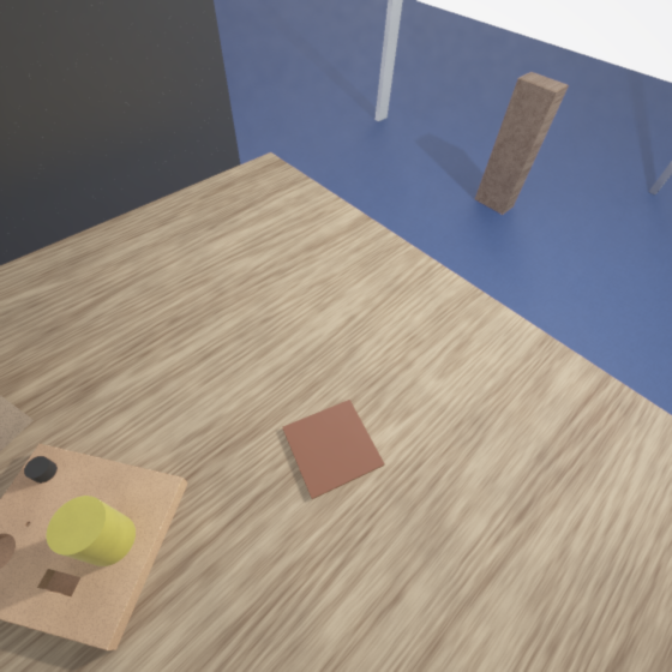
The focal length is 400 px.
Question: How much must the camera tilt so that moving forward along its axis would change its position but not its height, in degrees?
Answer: 53 degrees

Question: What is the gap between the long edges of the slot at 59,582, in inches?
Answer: 0.5 in

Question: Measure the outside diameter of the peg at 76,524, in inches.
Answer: 1.5 in

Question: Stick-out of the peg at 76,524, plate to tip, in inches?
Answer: 2.2 in

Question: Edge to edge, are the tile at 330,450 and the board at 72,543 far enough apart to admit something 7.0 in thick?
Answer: no

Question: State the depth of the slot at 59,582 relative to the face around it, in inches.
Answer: 0.5 in

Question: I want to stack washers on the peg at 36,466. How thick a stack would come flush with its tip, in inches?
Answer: 0.5 in

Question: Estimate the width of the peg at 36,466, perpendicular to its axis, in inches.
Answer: 0.8 in

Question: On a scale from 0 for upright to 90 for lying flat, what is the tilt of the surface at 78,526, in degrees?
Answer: 90 degrees

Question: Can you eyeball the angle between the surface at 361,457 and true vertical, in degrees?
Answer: 90 degrees

